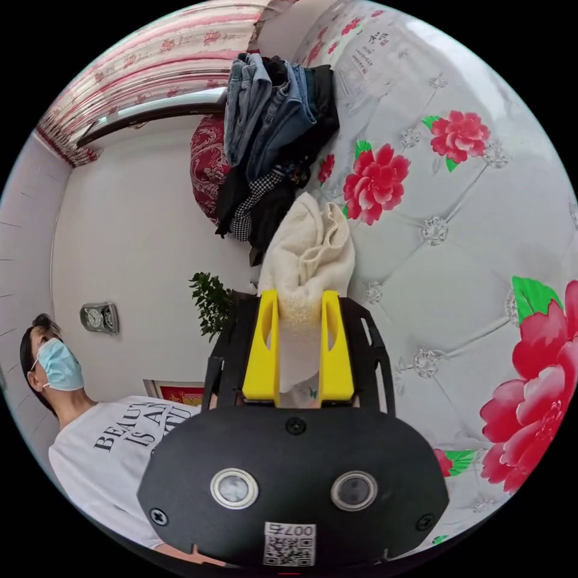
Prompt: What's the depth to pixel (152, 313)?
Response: roughly 114.4 centimeters

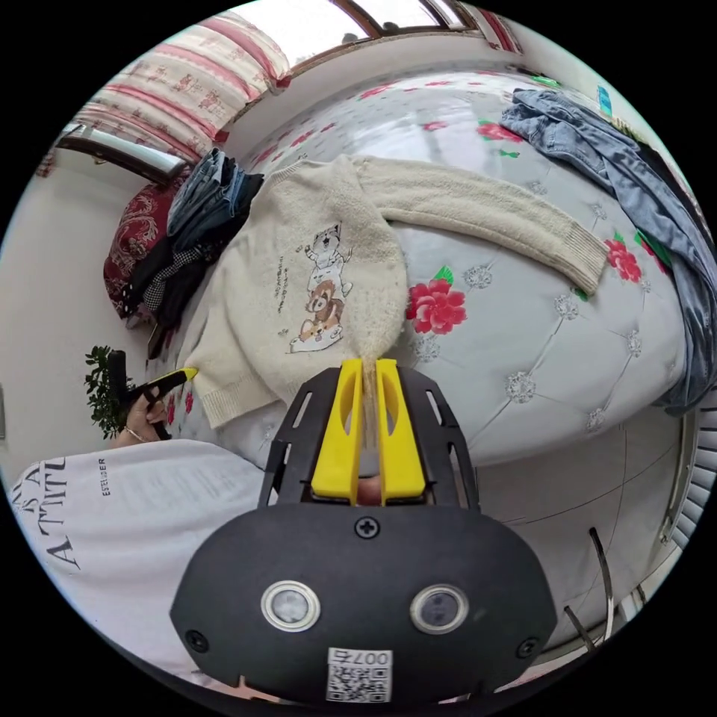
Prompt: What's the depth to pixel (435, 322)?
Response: roughly 18.6 centimeters

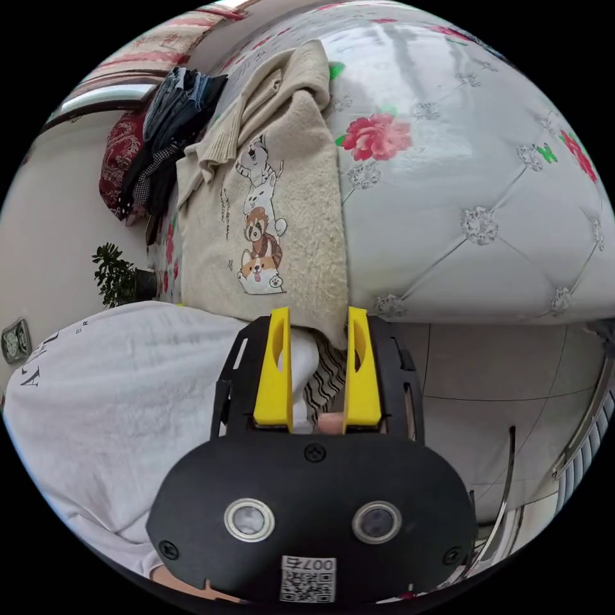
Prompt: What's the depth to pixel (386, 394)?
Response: roughly 6.5 centimeters

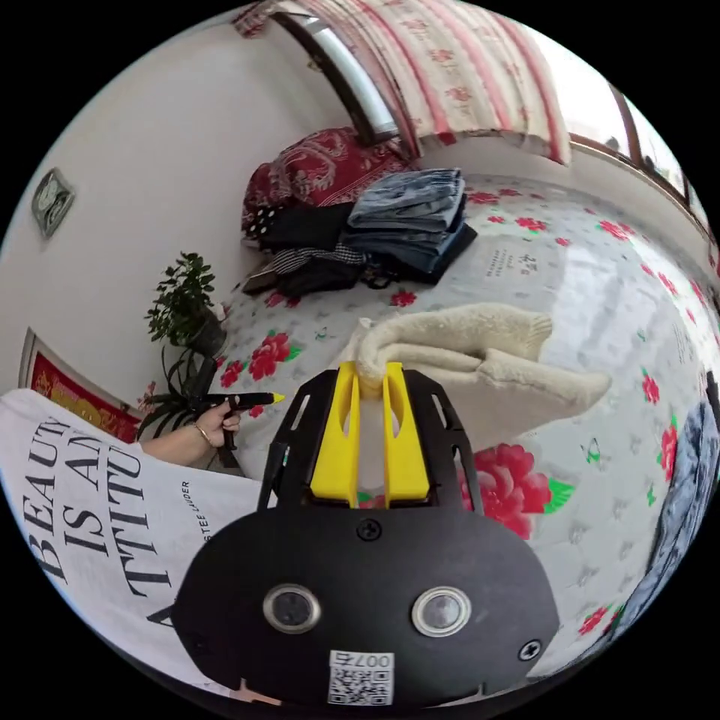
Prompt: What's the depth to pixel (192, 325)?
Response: roughly 68.3 centimeters

